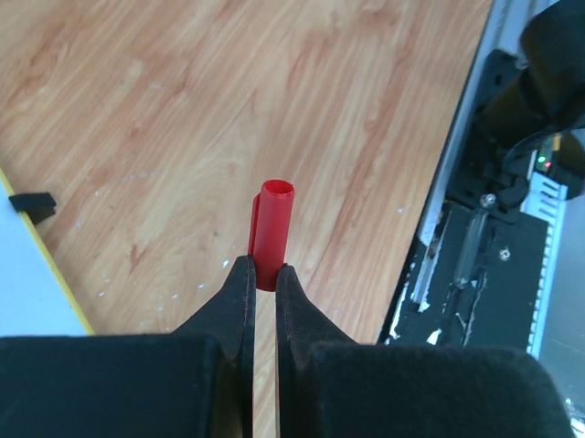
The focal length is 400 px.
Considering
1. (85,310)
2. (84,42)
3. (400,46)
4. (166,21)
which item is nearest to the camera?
(85,310)

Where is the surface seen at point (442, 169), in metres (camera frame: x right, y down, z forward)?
(0.145, -0.048, 0.391)

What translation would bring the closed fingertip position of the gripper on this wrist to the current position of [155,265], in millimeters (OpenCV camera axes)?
(-98, 16, 155)

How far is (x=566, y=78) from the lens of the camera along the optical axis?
0.289 meters

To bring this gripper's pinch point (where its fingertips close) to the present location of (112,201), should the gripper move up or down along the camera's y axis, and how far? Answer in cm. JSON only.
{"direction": "up", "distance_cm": 3.5}

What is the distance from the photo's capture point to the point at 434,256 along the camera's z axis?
0.358 meters

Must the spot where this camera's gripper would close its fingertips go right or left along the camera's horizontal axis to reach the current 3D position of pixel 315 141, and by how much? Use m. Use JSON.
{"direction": "right", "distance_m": 0.031}

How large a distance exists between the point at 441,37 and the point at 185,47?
0.280 metres

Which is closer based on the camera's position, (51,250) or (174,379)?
(174,379)

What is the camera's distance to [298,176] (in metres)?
0.354

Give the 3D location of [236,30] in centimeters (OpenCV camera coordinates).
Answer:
(-5.7, -18.9, 39.3)

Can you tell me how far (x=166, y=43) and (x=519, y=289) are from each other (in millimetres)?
396

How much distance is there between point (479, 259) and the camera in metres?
0.361

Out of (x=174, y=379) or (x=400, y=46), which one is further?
(x=400, y=46)

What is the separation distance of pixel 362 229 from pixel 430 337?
0.345 ft

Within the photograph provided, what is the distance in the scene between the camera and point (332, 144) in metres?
0.372

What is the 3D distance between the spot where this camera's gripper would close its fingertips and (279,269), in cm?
1.6

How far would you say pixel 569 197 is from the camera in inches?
16.08

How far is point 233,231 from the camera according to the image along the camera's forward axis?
32.6 centimetres

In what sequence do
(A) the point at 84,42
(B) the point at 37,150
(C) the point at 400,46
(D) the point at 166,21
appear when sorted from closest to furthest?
(B) the point at 37,150
(A) the point at 84,42
(D) the point at 166,21
(C) the point at 400,46

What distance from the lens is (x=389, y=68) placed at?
1.365 ft

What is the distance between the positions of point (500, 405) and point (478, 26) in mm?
530

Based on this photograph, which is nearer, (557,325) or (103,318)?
(103,318)

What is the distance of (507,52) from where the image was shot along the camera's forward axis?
0.454 meters

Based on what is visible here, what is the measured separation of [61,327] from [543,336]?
382 millimetres

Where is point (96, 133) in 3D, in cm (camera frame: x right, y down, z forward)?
(-16.8, -7.3, 32.8)

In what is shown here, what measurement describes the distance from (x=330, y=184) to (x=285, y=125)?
70mm
